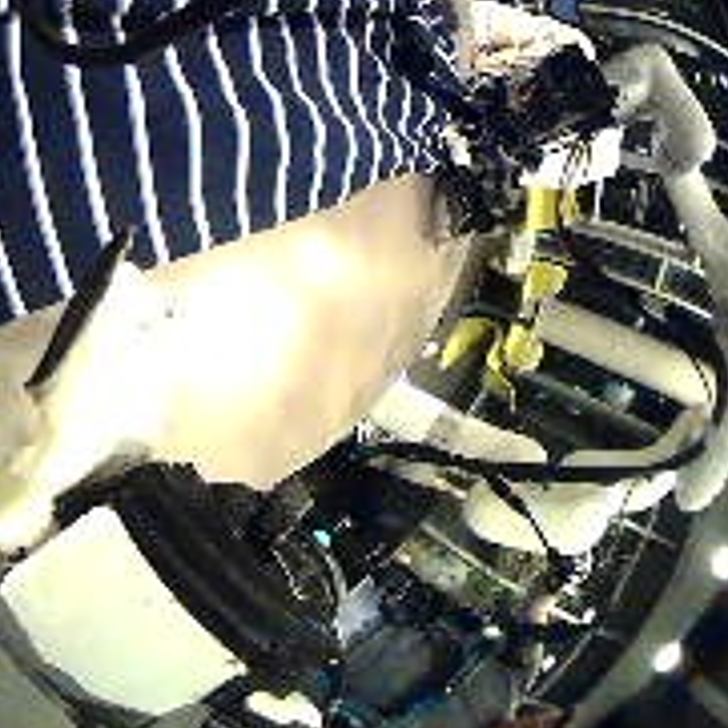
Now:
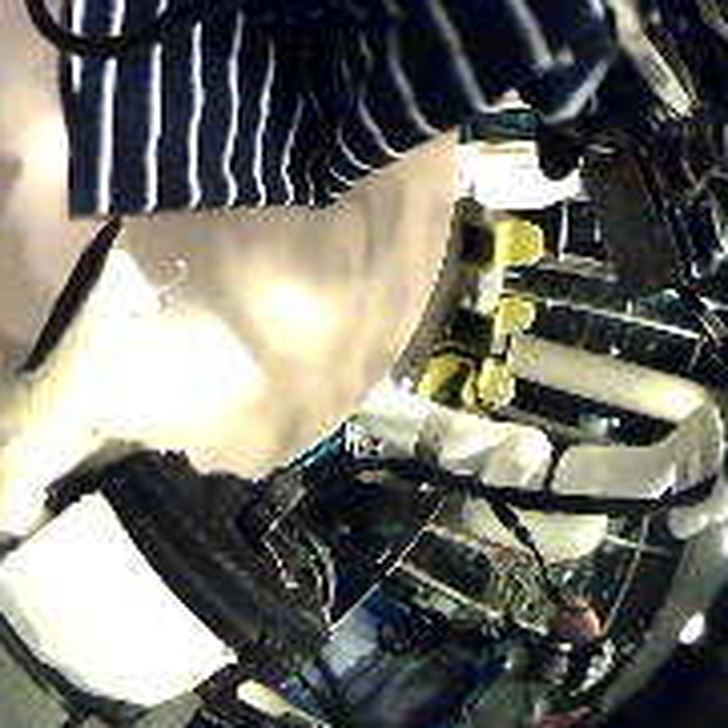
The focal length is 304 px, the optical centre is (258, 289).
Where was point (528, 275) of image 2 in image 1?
[561, 237]
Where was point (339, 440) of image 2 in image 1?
[353, 431]
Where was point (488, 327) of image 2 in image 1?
[518, 291]
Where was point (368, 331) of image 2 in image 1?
[378, 347]
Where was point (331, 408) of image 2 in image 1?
[339, 419]
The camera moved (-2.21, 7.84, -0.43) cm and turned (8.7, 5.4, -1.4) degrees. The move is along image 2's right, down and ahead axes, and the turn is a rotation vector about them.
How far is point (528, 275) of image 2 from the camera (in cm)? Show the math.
Match in image 1: (561, 237)
Lens distortion: too large to triangulate
Depth by eye ≈ 308.5 cm
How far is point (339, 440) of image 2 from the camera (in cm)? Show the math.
Match in image 1: (353, 431)
Lens distortion: too large to triangulate
Depth by eye ≈ 48.8 cm
